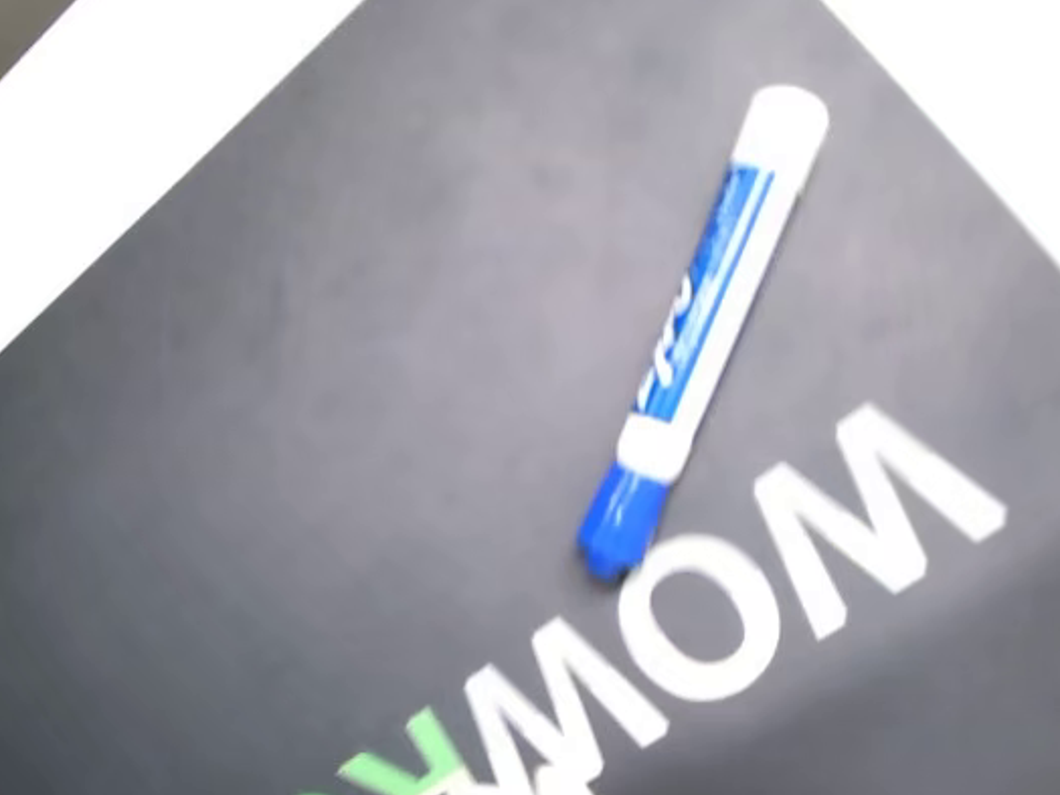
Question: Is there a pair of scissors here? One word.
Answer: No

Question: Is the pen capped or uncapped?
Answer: The pen is capped.

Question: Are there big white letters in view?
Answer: Yes, there are.

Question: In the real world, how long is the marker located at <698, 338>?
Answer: Approximately 12.4 cm

